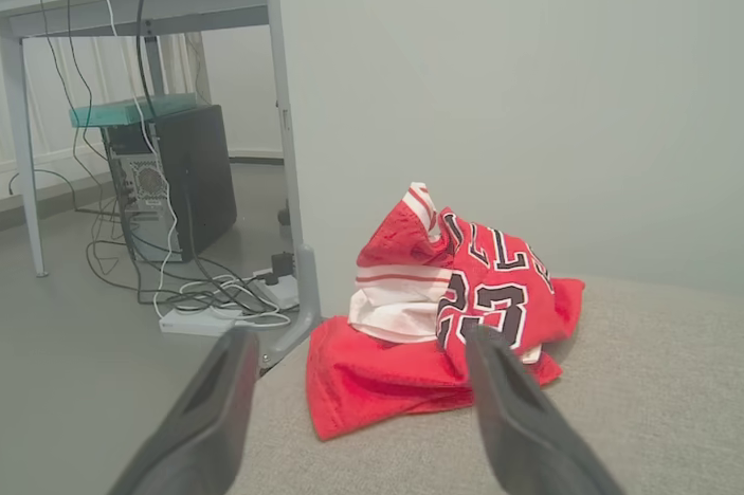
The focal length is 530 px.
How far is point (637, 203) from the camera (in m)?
0.786
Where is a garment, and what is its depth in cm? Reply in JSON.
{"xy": [452, 277], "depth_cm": 38.7}
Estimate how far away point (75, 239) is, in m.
2.045
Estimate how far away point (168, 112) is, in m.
1.585
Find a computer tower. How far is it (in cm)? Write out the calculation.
Pixel: (188, 161)
Opposite edges: (161, 116), (189, 260)
Size in pixels = √((189 − 161)² + (260 − 116)²) = 147 px
Real size ≈ 45.2 cm
Depth = focal length × real size / size in pixels = 530 × 45.2 / 147 = 163.0 cm
